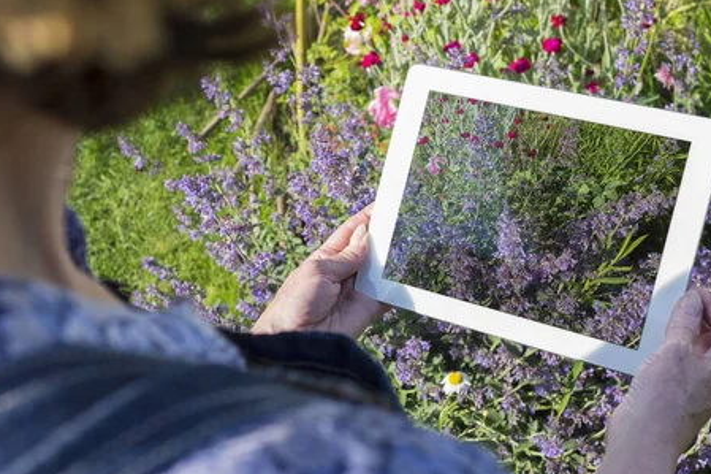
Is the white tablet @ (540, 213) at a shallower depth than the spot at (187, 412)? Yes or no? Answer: No
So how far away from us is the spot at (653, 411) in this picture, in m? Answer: Depth: 0.850 meters.
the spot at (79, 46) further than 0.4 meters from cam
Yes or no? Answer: Yes
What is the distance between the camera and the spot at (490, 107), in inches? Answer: The depth is 39.7 inches.
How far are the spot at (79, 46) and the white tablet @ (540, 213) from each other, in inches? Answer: Roughly 21.1 inches.
